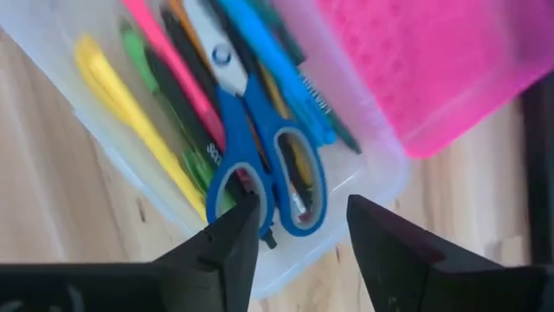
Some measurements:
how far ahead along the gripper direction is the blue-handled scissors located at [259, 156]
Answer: 5.8 cm
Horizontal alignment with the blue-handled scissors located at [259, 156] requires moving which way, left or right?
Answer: Left
